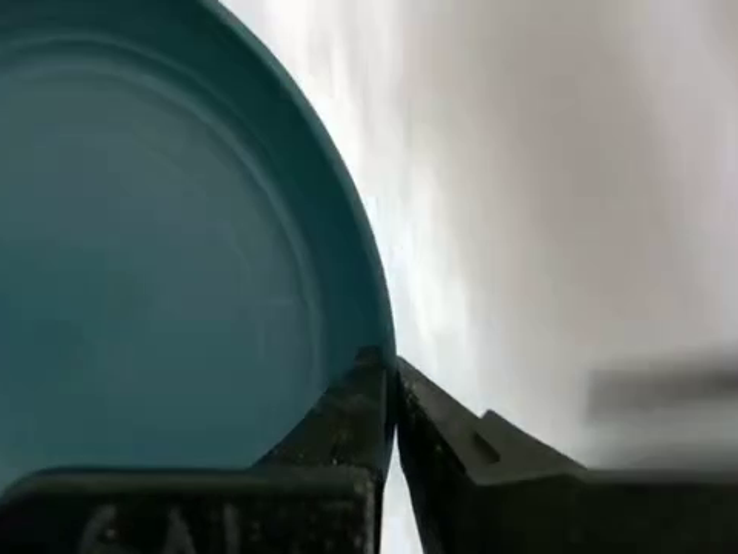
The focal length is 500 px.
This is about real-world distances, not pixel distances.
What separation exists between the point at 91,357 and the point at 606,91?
0.315m

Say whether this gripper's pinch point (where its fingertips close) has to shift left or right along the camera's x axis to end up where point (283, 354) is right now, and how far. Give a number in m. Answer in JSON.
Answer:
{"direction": "left", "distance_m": 0.025}

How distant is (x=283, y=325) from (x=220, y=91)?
0.062 meters

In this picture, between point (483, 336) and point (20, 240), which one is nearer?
point (20, 240)

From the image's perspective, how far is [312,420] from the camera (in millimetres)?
71

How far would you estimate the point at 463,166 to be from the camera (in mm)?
289

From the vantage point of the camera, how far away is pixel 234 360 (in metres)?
0.131

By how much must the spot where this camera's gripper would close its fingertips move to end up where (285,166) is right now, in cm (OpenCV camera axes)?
(-2.4, -4.7, 1.7)

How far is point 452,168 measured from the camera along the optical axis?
0.288m

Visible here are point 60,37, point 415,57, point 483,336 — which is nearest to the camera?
point 60,37

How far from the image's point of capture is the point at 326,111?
0.949 ft

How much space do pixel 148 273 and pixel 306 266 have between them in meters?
0.043

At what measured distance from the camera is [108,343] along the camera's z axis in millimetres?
132

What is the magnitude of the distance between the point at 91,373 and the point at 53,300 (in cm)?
2.3

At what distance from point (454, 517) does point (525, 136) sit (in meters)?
0.271

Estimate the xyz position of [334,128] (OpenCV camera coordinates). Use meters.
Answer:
(-0.020, -0.085, 0.287)

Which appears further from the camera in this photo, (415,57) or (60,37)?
(415,57)

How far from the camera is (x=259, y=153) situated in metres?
0.126

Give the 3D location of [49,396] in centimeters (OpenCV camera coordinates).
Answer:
(-9.2, 3.4, 13.6)

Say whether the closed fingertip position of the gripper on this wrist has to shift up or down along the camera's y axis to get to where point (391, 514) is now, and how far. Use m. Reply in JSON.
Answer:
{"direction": "down", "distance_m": 0.091}

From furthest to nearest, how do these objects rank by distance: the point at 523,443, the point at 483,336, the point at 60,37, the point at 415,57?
the point at 415,57
the point at 483,336
the point at 60,37
the point at 523,443

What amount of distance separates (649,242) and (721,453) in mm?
112

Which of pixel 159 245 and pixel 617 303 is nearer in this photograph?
pixel 159 245

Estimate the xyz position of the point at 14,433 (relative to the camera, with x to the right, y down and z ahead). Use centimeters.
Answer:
(-10.4, 4.6, 13.8)

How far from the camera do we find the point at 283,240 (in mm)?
129

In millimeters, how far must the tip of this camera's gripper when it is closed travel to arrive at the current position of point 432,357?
152

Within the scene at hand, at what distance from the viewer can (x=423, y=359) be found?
0.256m
